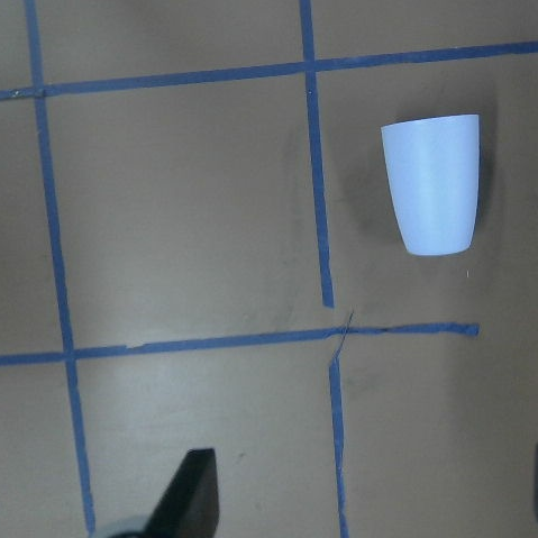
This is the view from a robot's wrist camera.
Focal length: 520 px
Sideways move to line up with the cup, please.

Right 6.0 centimeters.

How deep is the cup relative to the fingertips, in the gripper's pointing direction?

25.9 centimeters.

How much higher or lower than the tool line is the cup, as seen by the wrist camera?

Up 12.2 centimeters.

